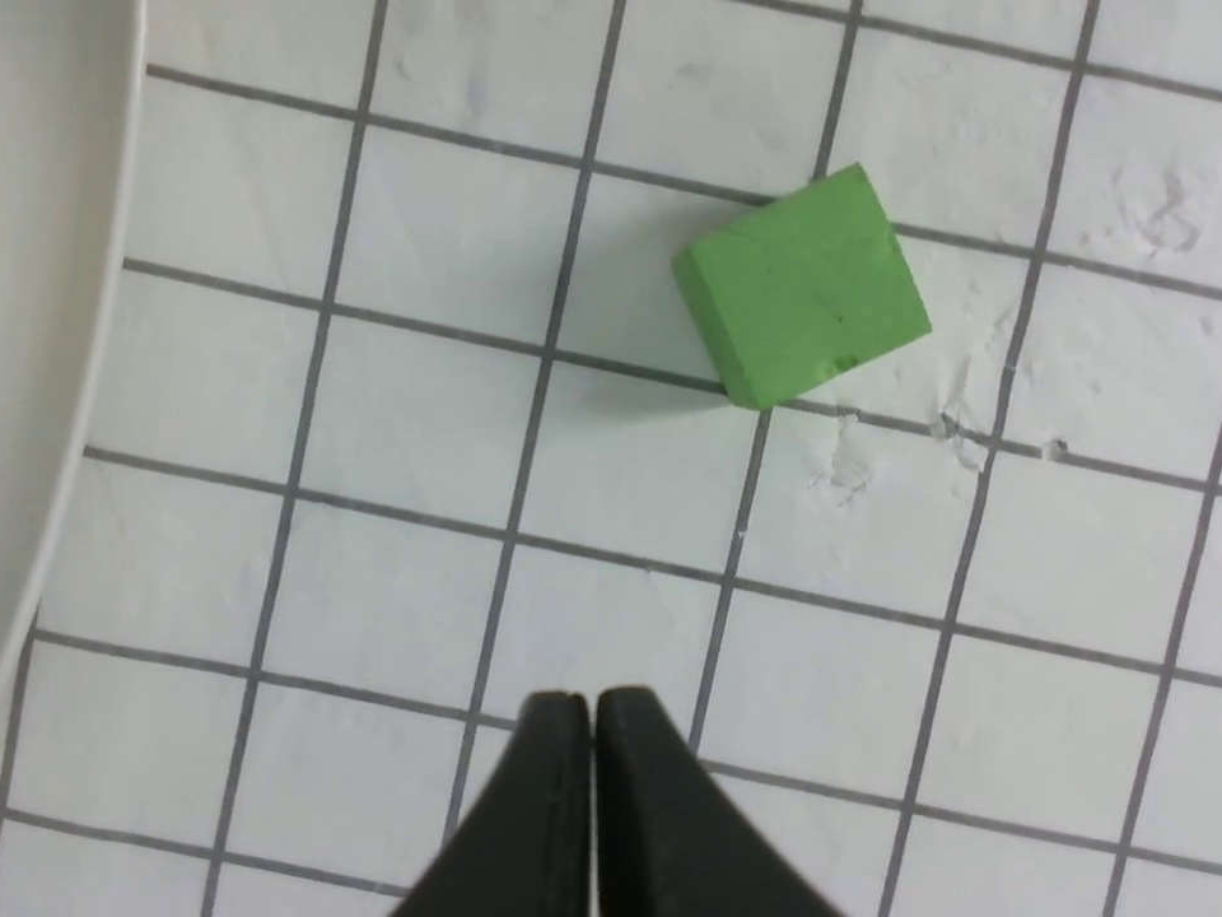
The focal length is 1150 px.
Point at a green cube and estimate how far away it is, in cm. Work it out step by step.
Location: (796, 278)
Endpoints: (761, 208), (840, 373)
Size in pixels = sqrt((840 - 761)^2 + (373 - 208)^2) = 183 px
Physical size ≈ 3.3 cm
Distance from the camera = focal length * physical size / size in pixels = 1150 * 3.3 / 183 = 20.7 cm
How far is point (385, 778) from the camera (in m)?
0.251
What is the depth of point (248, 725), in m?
0.250
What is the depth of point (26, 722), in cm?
25.0
